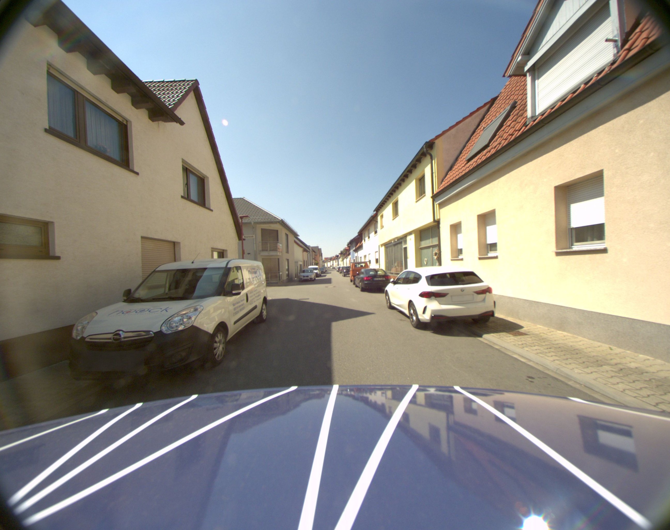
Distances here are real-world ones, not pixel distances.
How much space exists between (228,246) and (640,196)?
40.5 feet

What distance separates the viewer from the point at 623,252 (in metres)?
3.55

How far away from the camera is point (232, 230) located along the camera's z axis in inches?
460

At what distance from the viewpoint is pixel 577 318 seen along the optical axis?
4.23 m

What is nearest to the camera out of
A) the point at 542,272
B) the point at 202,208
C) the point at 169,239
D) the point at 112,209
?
the point at 542,272

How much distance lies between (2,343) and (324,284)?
60.7 feet

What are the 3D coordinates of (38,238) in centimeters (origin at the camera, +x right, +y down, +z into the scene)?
(-508, -49, 402)

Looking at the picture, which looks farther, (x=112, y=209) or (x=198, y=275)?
(x=112, y=209)

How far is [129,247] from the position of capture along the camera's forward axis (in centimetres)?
573

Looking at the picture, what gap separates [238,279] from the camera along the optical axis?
16.5ft

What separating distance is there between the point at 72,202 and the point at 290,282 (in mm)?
22488

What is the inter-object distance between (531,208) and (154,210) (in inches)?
372

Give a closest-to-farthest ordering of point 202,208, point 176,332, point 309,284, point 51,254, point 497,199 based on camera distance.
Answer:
point 176,332
point 51,254
point 497,199
point 202,208
point 309,284

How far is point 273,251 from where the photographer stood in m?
23.4

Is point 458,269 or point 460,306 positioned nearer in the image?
point 460,306

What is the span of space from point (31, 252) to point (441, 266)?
1103 cm

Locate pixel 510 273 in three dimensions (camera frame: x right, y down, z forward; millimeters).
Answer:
(4330, 141, 5836)

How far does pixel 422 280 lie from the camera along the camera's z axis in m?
5.63

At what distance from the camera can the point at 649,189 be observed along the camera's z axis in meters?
3.23

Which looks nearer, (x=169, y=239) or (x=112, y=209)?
(x=112, y=209)

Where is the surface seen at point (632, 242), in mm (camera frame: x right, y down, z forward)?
(4318, -370, 3428)

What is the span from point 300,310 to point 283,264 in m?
15.6

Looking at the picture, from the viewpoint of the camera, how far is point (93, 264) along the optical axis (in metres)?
4.86
